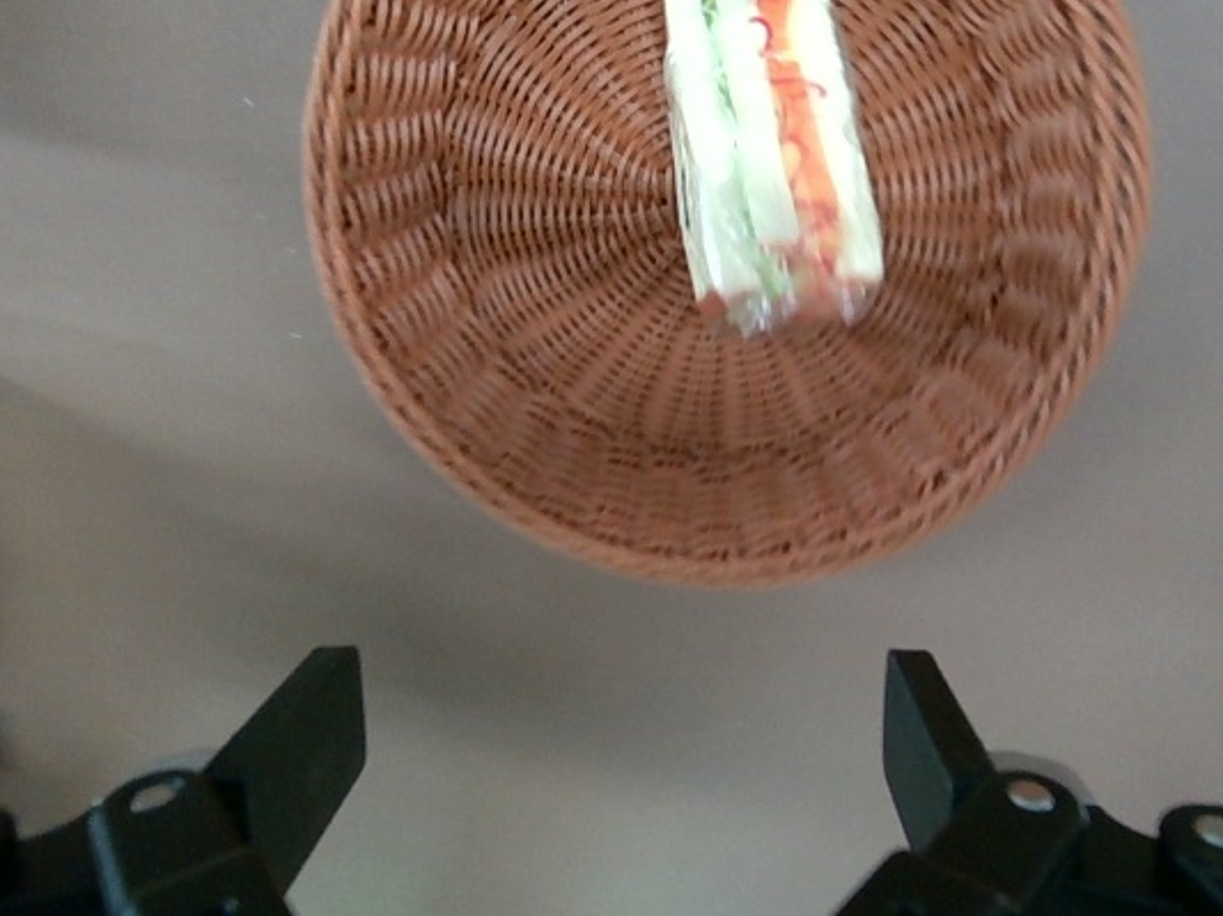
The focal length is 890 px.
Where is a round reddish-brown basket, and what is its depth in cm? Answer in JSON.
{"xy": [489, 136], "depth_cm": 34.8}
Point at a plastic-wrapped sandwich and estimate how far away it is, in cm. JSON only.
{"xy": [779, 221], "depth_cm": 24.4}
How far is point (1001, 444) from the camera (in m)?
0.33
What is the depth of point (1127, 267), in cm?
30.2
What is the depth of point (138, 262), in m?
0.39
